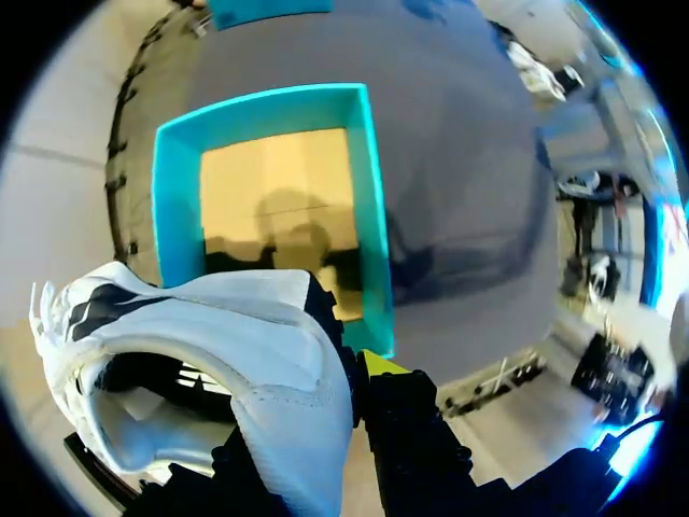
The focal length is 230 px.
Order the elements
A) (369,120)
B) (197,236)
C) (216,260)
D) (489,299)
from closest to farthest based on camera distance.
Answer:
(369,120), (197,236), (216,260), (489,299)

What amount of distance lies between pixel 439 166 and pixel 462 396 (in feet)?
6.25

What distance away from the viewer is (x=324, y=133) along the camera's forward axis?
0.36 m

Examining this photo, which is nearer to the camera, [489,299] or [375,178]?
[375,178]

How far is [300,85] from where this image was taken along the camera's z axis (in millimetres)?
344

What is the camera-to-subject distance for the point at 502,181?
42.0 cm

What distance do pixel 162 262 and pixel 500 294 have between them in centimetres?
67.6

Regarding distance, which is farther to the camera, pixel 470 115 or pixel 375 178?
pixel 470 115

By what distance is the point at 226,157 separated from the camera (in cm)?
34.6

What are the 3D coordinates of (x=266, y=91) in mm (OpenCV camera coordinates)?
(-151, -341, 336)

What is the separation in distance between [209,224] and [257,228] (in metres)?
0.10

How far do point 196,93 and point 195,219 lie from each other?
301mm

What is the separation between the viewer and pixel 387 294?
0.898 ft

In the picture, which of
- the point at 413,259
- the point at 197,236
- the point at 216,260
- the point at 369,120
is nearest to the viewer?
the point at 369,120

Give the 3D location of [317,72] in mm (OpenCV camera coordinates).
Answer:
(-53, -389, 342)

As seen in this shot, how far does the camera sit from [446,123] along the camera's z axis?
1.268ft

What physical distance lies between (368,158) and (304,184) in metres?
0.15

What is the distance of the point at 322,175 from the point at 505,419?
2100 mm

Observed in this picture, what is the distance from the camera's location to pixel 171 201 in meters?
0.26

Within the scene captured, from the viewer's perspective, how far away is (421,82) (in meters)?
0.37

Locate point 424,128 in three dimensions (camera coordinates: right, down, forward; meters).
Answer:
(0.167, -0.274, 0.384)

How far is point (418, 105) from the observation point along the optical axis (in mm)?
375

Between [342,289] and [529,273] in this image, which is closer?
[342,289]
